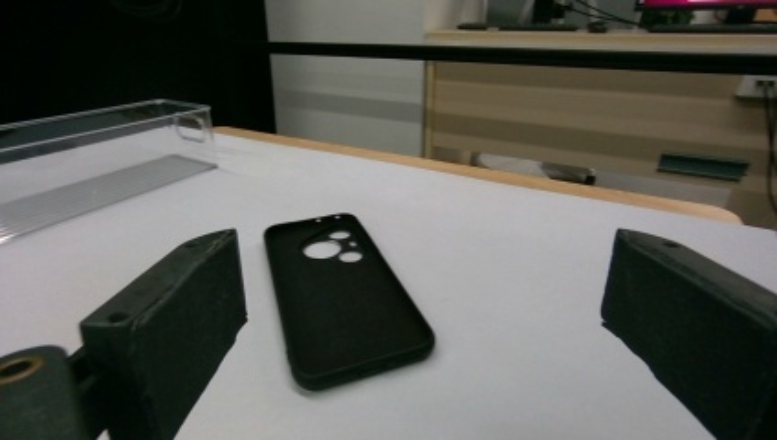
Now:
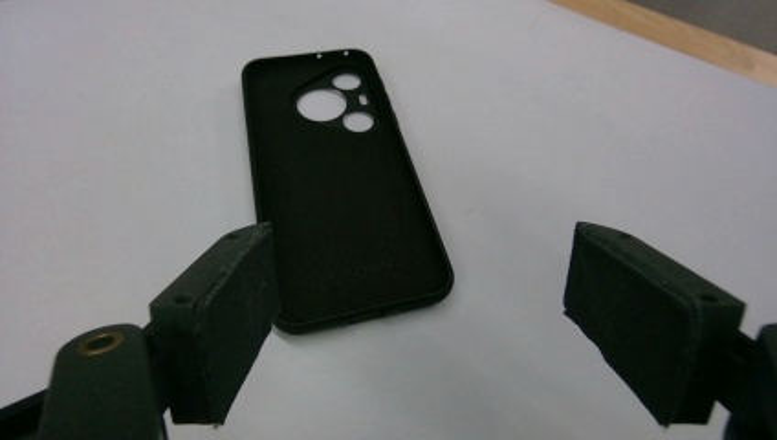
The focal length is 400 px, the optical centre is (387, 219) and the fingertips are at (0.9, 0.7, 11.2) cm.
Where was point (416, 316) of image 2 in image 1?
[412, 370]
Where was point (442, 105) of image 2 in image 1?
[413, 241]
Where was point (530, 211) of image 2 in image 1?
[494, 298]
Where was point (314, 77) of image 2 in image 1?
[315, 234]
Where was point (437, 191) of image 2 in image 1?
[416, 291]
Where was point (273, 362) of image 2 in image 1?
[295, 413]
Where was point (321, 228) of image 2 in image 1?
[328, 320]
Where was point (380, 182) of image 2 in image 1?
[371, 289]
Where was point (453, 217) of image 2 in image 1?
[432, 305]
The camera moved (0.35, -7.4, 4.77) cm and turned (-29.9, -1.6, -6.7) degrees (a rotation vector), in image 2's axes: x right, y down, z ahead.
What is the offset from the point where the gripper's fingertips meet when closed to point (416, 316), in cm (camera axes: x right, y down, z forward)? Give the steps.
Same point in image 1: (412, 370)
Lens distortion: small
With the camera's turn undone = (412, 370) rotated by (29.9, 1.6, 6.7) degrees = (417, 157)
Disparity in y = 157 - 316 = -159 px
Pixels from centre = 157 - 219 = -62 px
Depth = (focal length × move down - pixels from centre × move ahead) / disparity = (400 × (-7.4) - (-62) × 4.77) / (-159) = (-2960 - (-295.74)) / (-159) = -2664.26 / (-159) = 16.8 cm
Right of the camera = (x - centre x) × depth / focal length = (416 - 387) × 16.8 / 400 = 1.2 cm
Down from the camera = (y - centre y) × depth / focal length = (316 - 219) × 16.8 / 400 = 4.1 cm
From the fingertips = (right, down, depth) - fingertips = (1.2, 4.1, 16.8) - (0.9, 0.7, 11.2) = (0.3, 3.4, 5.6) cm
Is that point where the fingertips would close? no
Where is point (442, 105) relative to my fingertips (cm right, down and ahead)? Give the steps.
Same point in image 1: (413, 241)
Lens distortion: small
With the camera's turn undone = (413, 241) rotated by (29.9, 1.6, 6.7) degrees = (439, 22)
Disparity in y = 22 - 105 = -83 px
Pixels from centre = 22 - 219 = -197 px
Depth = (focal length × move down - pixels from centre × move ahead) / disparity = (400 × (-7.4) - (-197) × 4.77) / (-83) = (-2960 - (-939.69)) / (-83) = -2020.31 / (-83) = 24.3 cm
Right of the camera = (x - centre x) × depth / focal length = (442 - 387) × 24.3 / 400 = 3.3 cm
Down from the camera = (y - centre y) × depth / focal length = (105 - 219) × 24.3 / 400 = -6.9 cm
From the fingertips = (right, down, depth) - fingertips = (3.3, -6.9, 24.3) - (0.9, 0.7, 11.2) = (2.4, -7.6, 13.1) cm
Is that point where the fingertips would close? no
